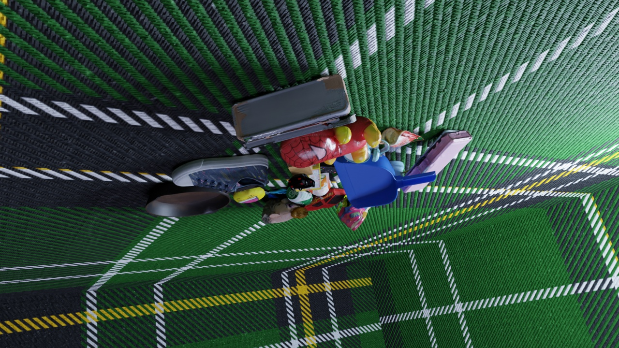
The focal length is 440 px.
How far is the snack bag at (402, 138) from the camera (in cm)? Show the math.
Opposite edges: (384, 130), (422, 139)
True size: about 9.9 cm
Size in pixels = sqrt((422 - 384)^2 + (139 - 130)^2) = 39 px
Depth = focal length * true size / size in pixels = 440 * 9.9 / 39 = 111.7 cm
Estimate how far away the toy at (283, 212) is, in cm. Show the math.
Opposite edges: (262, 209), (300, 206)
True size: about 12.1 cm
Size in pixels = sqrt((300 - 262)^2 + (209 - 206)^2) = 38 px
Depth = focal length * true size / size in pixels = 440 * 12.1 / 38 = 140.1 cm
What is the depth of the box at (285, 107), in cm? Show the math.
Opposite edges: (234, 126), (348, 97)
True size: about 21.9 cm
Size in pixels = sqrt((348 - 234)^2 + (126 - 97)^2) = 118 px
Depth = focal length * true size / size in pixels = 440 * 21.9 / 118 = 81.7 cm
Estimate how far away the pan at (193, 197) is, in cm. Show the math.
Opposite edges: (149, 195), (229, 202)
True size: about 21.9 cm
Size in pixels = sqrt((229 - 149)^2 + (202 - 195)^2) = 80 px
Depth = focal length * true size / size in pixels = 440 * 21.9 / 80 = 120.5 cm
